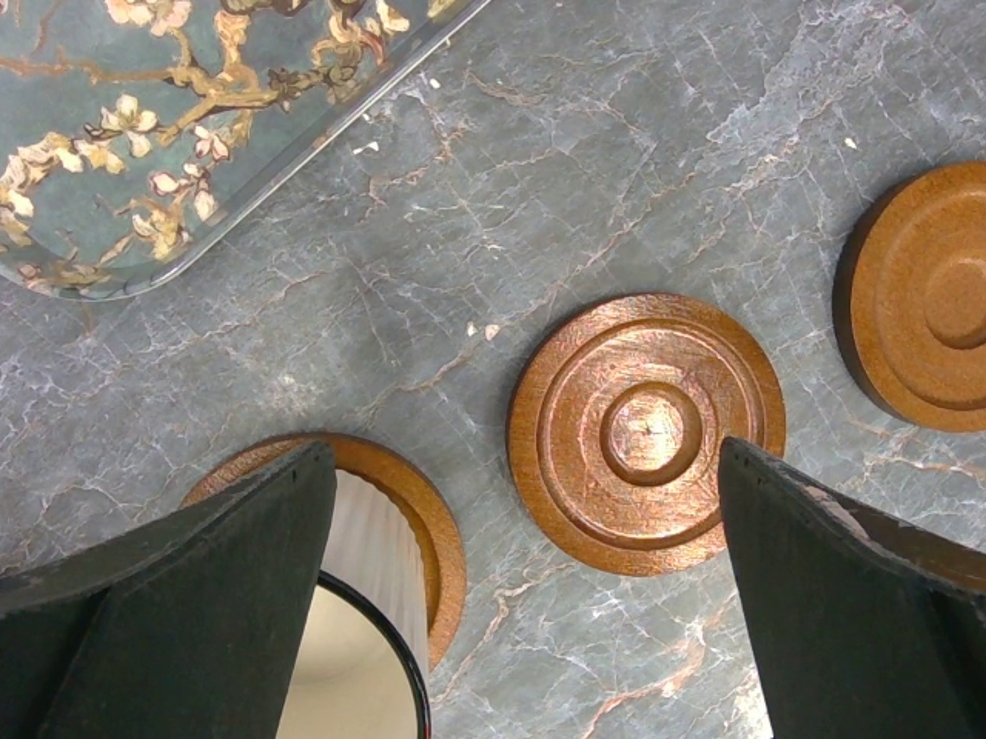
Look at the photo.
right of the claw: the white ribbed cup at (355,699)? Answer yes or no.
no
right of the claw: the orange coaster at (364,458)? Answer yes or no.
no
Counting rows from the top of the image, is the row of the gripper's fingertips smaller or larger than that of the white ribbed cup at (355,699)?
The row number is smaller for the gripper's fingertips.
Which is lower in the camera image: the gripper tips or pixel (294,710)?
Pixel (294,710) is lower in the camera image.
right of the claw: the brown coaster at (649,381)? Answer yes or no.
yes
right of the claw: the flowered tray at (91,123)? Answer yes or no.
no
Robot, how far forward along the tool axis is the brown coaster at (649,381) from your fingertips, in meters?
It's 0.078 meters.
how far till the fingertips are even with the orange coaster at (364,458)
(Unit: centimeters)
Around 4.7 centimeters forward.
